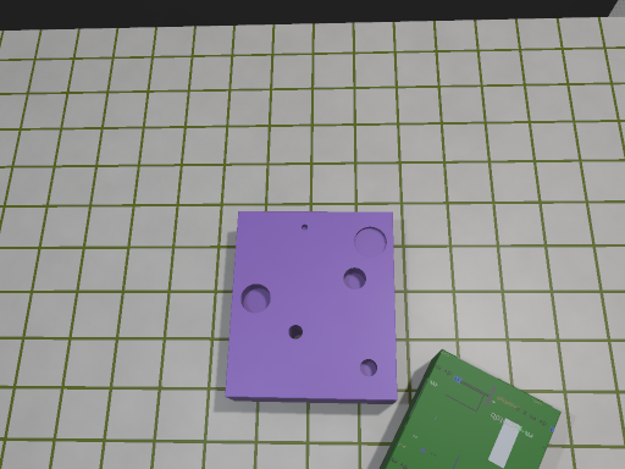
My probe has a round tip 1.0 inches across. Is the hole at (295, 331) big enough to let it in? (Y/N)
N
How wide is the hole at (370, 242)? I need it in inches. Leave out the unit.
1.4
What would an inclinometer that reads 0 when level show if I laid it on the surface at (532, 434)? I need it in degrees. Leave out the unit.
0
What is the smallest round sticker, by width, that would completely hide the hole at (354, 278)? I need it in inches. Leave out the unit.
0.9
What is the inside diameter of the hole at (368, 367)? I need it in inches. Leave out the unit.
0.7
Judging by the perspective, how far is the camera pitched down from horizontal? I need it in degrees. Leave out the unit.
70
